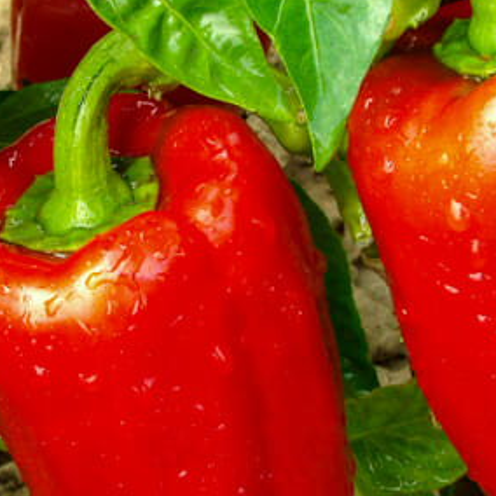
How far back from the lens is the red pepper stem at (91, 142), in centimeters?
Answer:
approximately 35.7 cm
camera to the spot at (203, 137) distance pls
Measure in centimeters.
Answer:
approximately 35.8 cm
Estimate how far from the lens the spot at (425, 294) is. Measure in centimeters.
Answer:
approximately 34.4 cm
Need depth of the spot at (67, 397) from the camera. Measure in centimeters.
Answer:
approximately 35.0 cm
